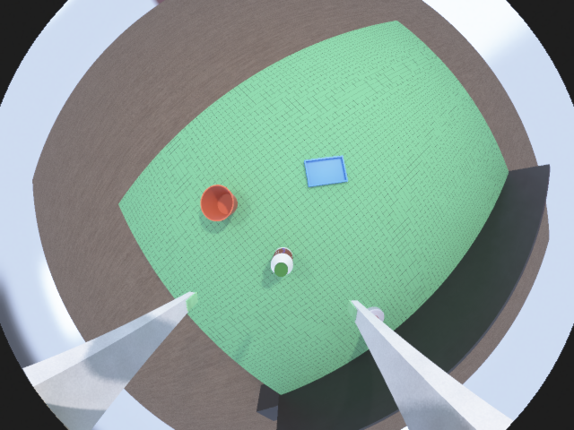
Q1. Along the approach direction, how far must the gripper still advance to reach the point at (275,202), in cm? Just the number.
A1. 40.9

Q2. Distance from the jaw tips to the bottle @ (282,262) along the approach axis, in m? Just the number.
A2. 0.297

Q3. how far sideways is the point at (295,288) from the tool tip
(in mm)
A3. right: 33

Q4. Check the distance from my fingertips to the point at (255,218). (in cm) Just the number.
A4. 42.1

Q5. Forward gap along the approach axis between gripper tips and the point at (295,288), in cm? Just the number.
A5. 41.3

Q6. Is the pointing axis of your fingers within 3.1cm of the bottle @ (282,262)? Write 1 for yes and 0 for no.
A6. 0

